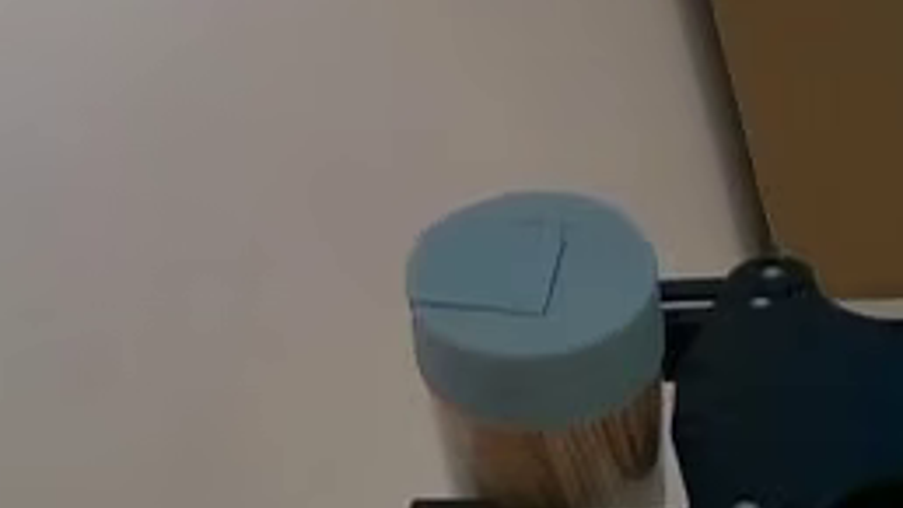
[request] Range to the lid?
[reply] Roughly 27.2 centimeters.
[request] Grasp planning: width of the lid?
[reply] Approximately 4.7 centimeters.
